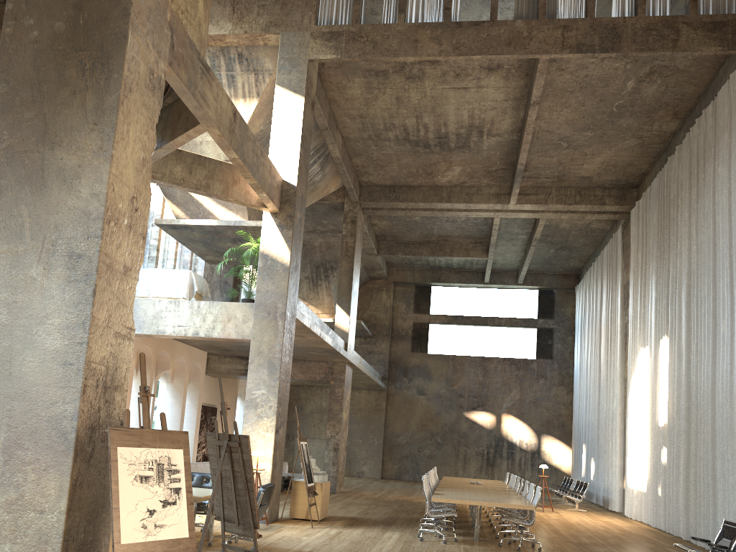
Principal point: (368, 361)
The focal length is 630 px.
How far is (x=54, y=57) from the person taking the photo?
491 cm

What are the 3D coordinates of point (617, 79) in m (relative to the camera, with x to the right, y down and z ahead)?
(5.18, -5.84, 13.09)

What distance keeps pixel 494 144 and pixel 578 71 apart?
11.6 ft

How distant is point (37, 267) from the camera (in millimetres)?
4684

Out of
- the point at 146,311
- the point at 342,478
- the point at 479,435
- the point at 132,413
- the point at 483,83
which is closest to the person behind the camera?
the point at 146,311

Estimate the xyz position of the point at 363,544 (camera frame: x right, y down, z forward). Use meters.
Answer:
(-0.07, 2.80, 9.66)

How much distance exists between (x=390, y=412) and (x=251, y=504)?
71.0 feet

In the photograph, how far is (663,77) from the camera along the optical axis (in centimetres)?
1293

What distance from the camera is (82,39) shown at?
4900 millimetres

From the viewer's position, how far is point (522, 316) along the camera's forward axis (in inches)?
2181

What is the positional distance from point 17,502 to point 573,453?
77.3 ft

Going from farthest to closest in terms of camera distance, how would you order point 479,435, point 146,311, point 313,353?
point 479,435
point 313,353
point 146,311

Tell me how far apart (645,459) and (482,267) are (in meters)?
13.4

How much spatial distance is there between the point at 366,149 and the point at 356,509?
945 centimetres

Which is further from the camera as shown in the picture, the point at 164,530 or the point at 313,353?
the point at 313,353

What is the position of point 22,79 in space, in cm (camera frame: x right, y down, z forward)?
(-269, -220, 493)

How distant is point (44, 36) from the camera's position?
495 cm

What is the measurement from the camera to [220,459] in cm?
642

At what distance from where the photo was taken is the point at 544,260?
84.2 ft

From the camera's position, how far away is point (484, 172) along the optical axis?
58.7 feet

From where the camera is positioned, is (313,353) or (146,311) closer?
(146,311)

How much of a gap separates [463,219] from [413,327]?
7.43m

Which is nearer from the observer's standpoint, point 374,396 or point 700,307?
point 700,307
